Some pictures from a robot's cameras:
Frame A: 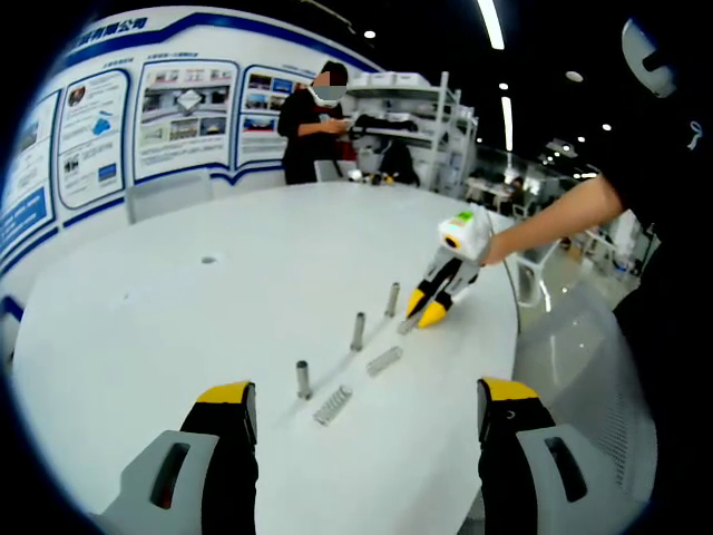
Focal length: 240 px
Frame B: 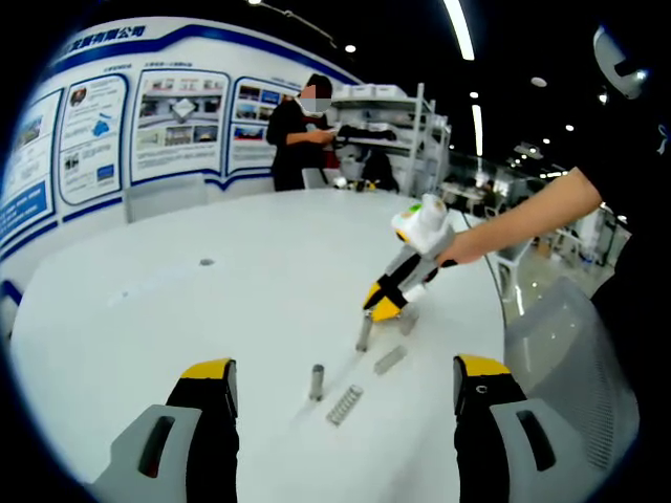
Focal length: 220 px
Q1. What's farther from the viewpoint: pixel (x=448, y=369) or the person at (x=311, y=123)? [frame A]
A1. The person at (x=311, y=123)

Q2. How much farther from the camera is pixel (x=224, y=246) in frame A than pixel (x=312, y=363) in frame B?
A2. 25.3 cm

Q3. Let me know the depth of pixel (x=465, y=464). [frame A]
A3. 17.0 cm

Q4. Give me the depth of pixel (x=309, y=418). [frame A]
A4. 21.1 cm

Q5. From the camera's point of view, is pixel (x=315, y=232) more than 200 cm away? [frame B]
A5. No

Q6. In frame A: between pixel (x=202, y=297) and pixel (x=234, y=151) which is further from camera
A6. Pixel (x=234, y=151)

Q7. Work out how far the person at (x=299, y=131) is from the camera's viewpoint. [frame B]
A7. 139.1 cm

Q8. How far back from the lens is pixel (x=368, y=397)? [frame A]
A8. 24.5 cm

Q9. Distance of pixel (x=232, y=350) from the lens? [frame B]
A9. 25.2 cm

